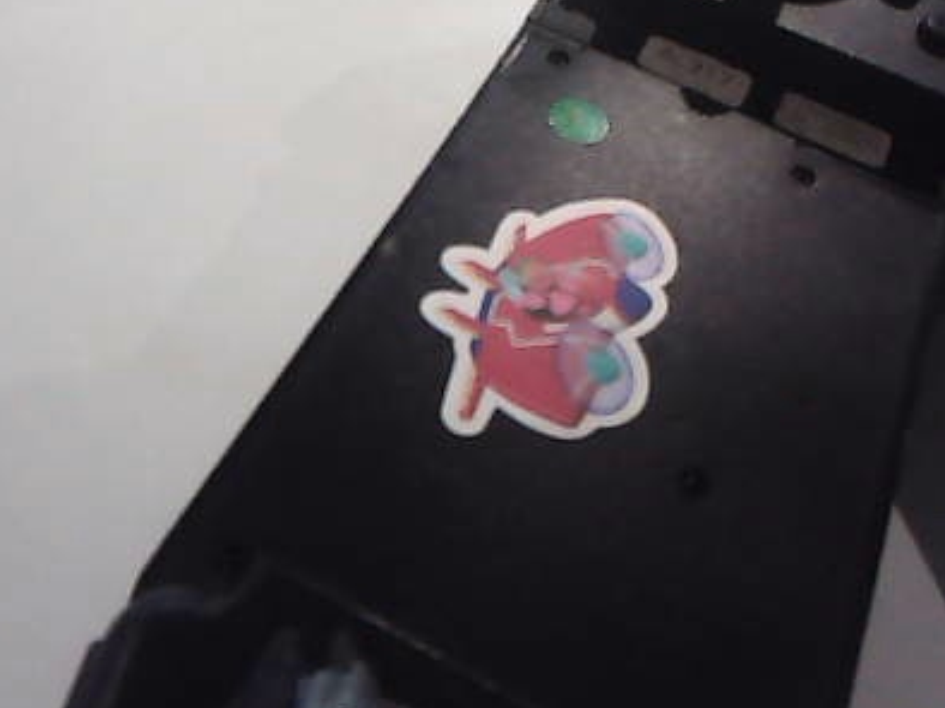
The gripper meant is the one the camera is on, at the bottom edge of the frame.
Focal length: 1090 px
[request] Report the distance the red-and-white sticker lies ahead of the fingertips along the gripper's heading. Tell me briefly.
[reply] About 6.8 centimeters along the axis.
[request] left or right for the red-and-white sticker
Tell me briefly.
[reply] Right for the red-and-white sticker.
